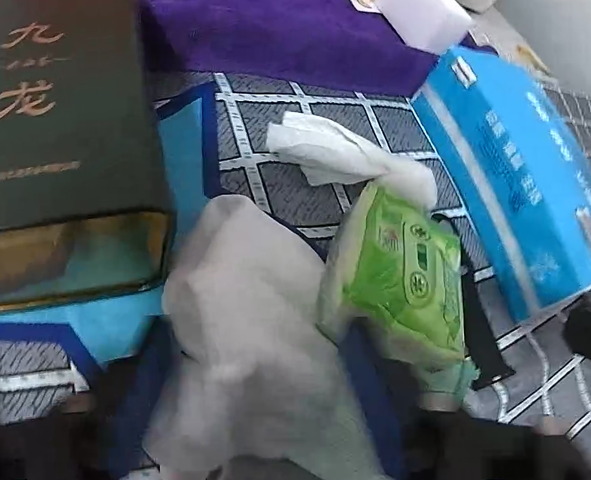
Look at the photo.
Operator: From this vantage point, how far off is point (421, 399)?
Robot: Approx. 8.2 cm
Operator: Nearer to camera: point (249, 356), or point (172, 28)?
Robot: Point (249, 356)
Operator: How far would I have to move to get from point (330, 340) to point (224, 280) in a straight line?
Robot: Approx. 4.0 cm
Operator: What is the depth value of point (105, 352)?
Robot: Approx. 12.4 cm
